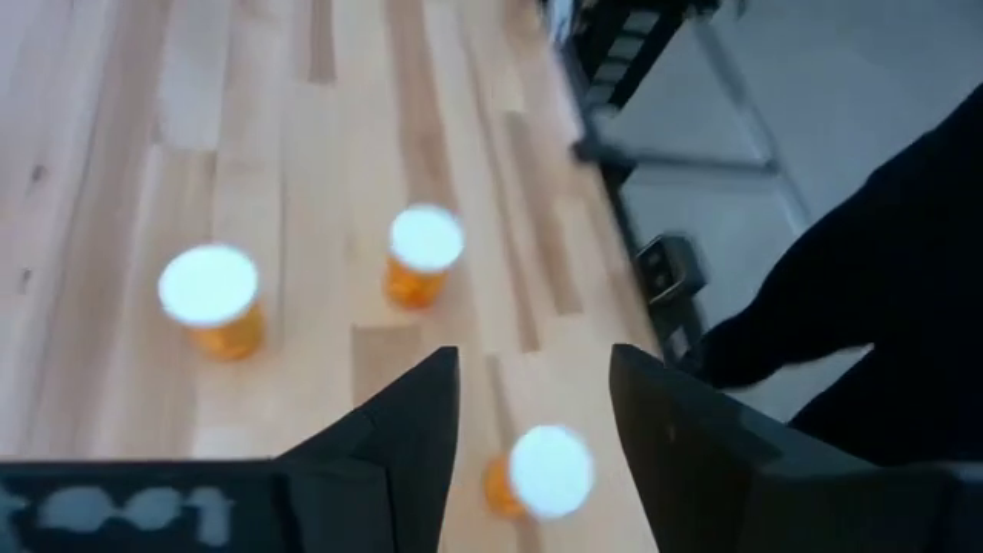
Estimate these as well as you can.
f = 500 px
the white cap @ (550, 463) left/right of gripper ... right
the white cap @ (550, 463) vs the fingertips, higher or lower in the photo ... lower
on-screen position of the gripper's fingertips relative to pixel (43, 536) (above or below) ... above
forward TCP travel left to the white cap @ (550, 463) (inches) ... 4.6
